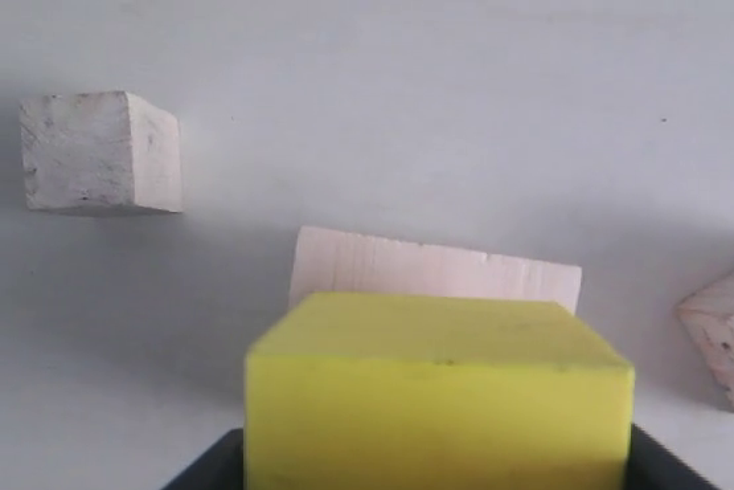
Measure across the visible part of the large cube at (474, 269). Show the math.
Actual size ≈ 7.9 cm
Endpoints: (293, 266), (581, 272)
Size in pixels = √((581 − 293)² + (272 − 266)²) = 288 px
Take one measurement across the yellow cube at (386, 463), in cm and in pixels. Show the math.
Actual size ≈ 5.5 cm
Endpoints: (245, 463), (624, 463)
Size in pixels = 624 − 245 = 379 px
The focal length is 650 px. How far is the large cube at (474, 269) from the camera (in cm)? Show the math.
Depth = focal length × actual size / size in pixels = 650 × 7.9 / 288 = 17.8 cm
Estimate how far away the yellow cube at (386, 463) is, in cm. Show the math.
Depth = focal length × actual size / size in pixels = 650 × 5.5 / 379 = 9.4 cm
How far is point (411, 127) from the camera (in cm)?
25.7
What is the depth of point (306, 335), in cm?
10.4
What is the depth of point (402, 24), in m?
0.26
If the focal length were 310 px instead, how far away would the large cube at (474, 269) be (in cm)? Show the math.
Depth = focal length × actual size / size in pixels = 310 × 7.9 / 288 = 8.5 cm
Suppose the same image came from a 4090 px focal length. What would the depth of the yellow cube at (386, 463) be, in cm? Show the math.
Depth = focal length × actual size / size in pixels = 4090 × 5.5 / 379 = 59.4 cm
